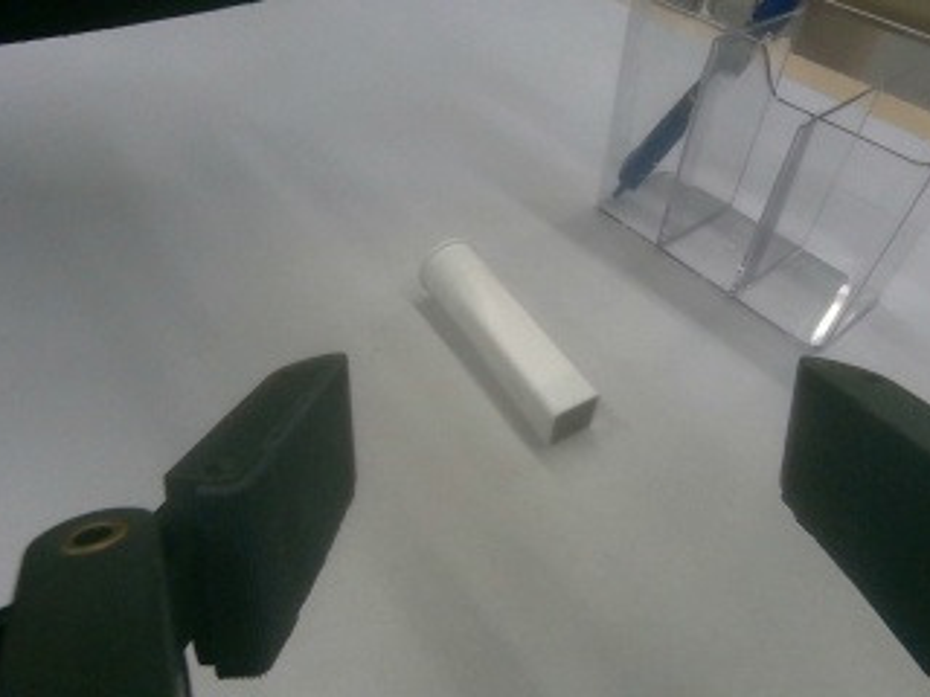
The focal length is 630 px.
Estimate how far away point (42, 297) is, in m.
0.25
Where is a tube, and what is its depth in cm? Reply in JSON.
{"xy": [507, 338], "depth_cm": 22.1}
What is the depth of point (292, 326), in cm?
24.7
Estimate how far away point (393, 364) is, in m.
0.24
